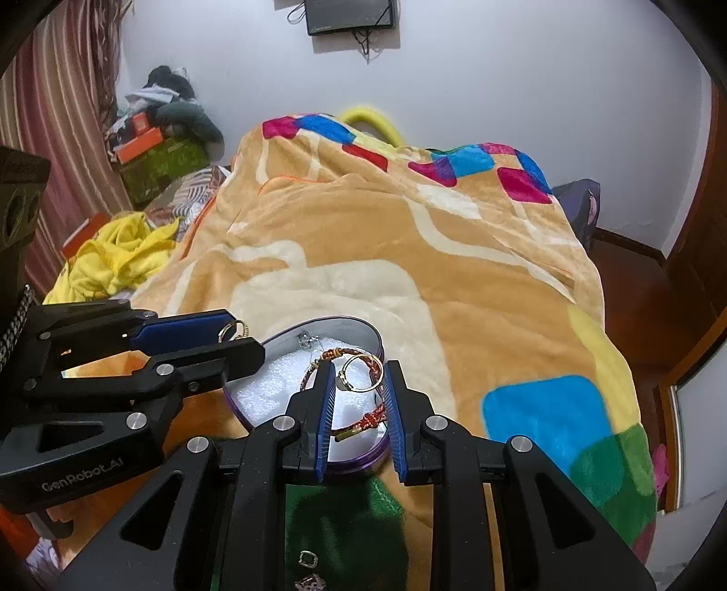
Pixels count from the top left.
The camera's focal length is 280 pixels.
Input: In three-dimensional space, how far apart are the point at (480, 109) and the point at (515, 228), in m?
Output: Roughly 0.975 m.
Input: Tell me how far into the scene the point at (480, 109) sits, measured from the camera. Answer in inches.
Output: Roughly 38.3 in.
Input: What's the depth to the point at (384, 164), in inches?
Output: Roughly 21.8 in.
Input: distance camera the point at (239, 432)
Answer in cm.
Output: Roughly 15.6 cm.
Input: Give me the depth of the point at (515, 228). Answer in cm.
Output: Roughly 42.7 cm.
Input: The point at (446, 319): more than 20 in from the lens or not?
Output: No.
